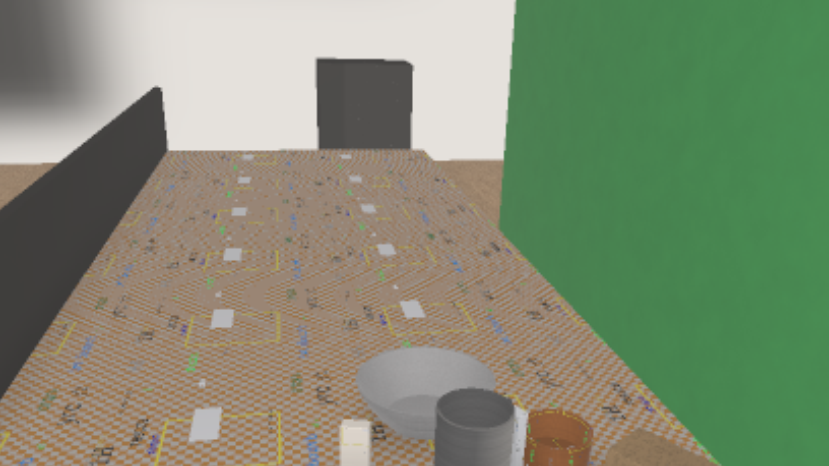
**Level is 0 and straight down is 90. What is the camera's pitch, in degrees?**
18

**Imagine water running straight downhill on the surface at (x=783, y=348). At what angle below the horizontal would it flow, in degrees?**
90

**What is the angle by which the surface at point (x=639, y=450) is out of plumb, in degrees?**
89

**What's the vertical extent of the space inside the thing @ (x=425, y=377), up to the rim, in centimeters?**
4.8

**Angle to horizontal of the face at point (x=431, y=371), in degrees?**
55

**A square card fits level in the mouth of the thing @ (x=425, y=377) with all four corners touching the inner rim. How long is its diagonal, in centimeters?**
15.0

